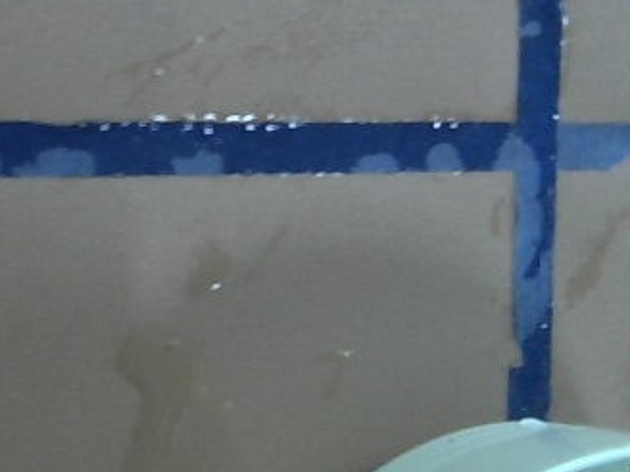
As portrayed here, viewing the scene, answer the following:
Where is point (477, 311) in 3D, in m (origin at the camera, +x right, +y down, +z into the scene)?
(0.033, 0.016, 0.187)

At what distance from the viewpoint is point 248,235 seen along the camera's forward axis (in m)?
0.17

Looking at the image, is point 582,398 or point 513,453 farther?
point 582,398

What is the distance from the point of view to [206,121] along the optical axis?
0.17 meters

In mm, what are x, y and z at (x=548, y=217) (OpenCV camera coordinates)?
(48, -4, 192)

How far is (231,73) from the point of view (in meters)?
0.17

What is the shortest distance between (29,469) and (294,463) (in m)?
0.05

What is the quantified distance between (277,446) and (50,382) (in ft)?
0.15

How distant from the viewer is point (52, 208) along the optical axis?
157mm

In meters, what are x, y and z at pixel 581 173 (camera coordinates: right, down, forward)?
(0.054, -0.013, 0.194)

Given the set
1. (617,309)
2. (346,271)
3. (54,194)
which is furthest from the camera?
(617,309)

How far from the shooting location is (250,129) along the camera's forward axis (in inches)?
6.66

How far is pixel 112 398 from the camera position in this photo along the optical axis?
16.2cm

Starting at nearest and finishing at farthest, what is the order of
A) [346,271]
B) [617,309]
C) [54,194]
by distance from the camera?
[54,194], [346,271], [617,309]

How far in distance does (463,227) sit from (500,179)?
12mm

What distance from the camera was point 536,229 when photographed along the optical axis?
0.19 metres

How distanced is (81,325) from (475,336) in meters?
0.08

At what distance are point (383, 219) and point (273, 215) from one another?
0.074 feet

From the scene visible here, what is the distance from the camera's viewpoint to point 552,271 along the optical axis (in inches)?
7.59

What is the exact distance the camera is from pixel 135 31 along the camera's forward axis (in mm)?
161

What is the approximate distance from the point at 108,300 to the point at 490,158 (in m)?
0.08

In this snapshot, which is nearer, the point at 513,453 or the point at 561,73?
the point at 513,453

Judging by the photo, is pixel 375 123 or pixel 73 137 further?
pixel 375 123
